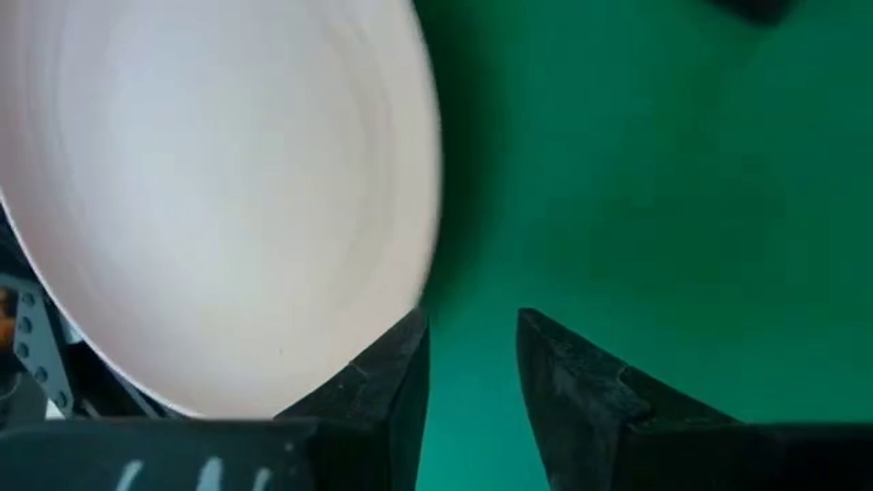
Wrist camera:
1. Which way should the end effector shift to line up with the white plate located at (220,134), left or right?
Left, no doubt.
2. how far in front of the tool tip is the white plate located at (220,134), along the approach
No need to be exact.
Approximately 8 cm.
